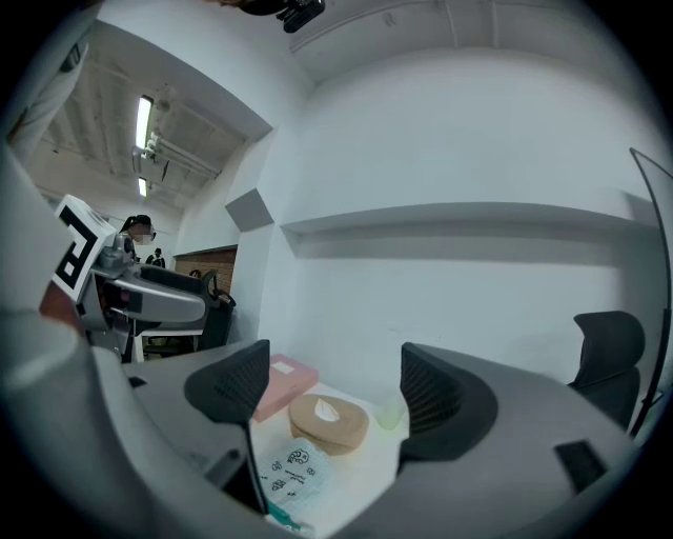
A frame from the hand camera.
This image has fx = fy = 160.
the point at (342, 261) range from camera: 75 cm.
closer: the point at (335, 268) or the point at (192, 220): The point at (335, 268).
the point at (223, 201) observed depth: 152 cm.
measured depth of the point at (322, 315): 75 cm.
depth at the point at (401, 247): 62 cm.
